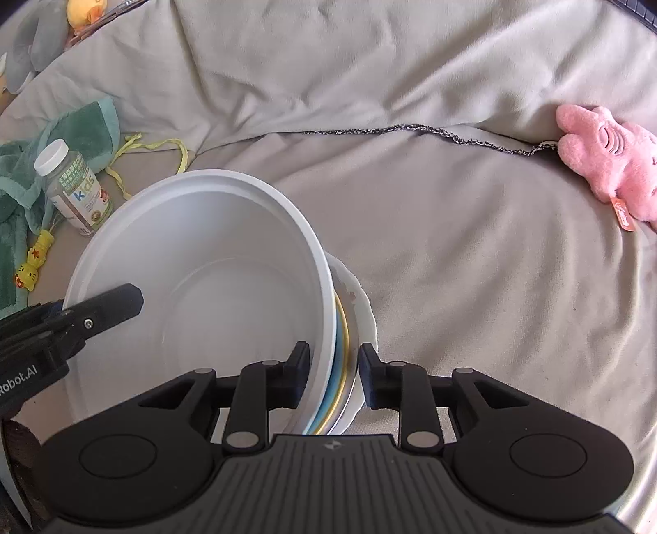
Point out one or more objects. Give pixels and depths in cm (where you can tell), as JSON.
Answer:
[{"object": "white bowl", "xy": [230, 288], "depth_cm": 16.3}, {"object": "green towel", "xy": [78, 136]}, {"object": "pink plush toy", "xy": [608, 164]}, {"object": "grey sofa cushion", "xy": [472, 255], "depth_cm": 26.9}, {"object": "white plate", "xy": [364, 312]}]

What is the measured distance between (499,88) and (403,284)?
299 millimetres

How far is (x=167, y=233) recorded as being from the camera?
140 millimetres

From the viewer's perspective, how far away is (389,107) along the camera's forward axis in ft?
1.228

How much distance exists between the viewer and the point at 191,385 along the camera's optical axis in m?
0.082

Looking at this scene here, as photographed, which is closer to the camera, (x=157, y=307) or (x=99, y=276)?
(x=99, y=276)

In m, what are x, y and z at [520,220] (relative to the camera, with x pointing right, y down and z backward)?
(0.202, -0.060, -0.282)

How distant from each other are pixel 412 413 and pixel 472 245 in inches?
9.62

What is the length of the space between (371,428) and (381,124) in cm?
36.4

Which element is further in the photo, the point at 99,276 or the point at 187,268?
the point at 187,268

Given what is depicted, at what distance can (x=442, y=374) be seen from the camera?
22.1cm

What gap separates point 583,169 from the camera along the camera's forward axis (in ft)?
0.930

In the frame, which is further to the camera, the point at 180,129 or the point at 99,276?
the point at 180,129

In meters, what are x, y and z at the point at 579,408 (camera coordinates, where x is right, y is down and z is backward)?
(0.216, 0.115, -0.185)

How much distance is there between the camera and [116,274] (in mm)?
129

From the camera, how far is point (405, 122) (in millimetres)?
371

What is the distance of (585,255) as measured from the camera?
0.252 metres

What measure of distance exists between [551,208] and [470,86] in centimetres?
18.5
